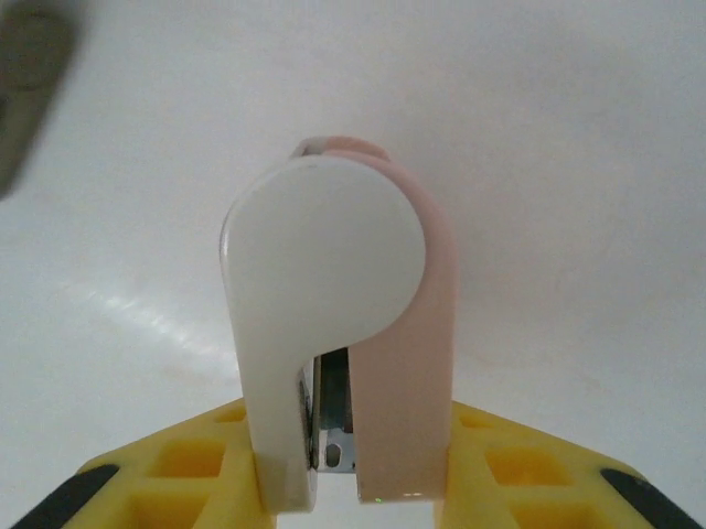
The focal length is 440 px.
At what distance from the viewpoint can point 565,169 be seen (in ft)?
0.381

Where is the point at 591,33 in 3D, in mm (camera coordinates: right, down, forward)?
(61, -58, 108)

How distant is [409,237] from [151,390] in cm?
12.1

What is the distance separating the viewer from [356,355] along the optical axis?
0.063 m

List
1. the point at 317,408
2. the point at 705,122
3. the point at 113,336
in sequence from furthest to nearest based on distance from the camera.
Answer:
the point at 113,336
the point at 705,122
the point at 317,408

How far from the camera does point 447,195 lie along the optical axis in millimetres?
120

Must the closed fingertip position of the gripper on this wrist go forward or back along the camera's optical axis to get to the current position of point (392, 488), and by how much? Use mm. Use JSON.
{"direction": "back", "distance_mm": 22}

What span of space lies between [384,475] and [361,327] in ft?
0.093

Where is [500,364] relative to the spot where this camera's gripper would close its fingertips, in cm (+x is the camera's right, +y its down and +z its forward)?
(4.4, -0.4, 3.6)

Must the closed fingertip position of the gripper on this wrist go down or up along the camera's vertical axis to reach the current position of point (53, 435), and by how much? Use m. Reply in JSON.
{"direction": "down", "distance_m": 0.026}

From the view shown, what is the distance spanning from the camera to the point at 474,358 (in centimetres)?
13.0

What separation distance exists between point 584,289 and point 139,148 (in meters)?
0.134

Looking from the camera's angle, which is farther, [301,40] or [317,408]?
[301,40]

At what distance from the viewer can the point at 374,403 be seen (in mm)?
66

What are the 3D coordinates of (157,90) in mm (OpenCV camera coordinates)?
(-54, -48, 120)

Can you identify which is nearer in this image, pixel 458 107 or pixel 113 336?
pixel 458 107

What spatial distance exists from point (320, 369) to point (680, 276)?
0.109 m

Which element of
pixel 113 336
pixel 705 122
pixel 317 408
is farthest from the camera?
pixel 113 336

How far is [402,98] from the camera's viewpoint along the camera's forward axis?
11.5 centimetres

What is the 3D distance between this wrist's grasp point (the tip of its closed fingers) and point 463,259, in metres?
0.055

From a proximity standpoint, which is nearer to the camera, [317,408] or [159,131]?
[317,408]

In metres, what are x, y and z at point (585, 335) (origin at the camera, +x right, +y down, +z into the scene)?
(0.068, 0.021, 0.126)

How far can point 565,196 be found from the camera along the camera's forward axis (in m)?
0.118

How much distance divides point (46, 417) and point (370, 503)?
130 mm

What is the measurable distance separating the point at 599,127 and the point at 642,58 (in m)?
0.019

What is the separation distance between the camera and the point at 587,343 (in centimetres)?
12.6

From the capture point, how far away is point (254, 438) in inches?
2.59
